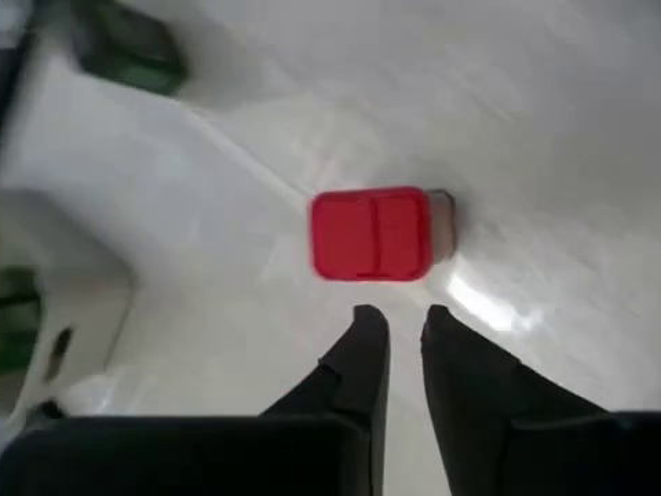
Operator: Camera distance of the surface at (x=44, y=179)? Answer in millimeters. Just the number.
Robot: 419
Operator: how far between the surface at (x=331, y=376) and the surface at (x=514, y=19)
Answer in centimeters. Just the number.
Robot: 25.3
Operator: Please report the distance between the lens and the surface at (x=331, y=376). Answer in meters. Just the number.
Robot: 0.069
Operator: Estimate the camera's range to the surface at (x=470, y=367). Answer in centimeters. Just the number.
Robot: 7.1
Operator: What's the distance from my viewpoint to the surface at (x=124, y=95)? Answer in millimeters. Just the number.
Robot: 370
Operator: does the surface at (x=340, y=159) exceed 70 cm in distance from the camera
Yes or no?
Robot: no
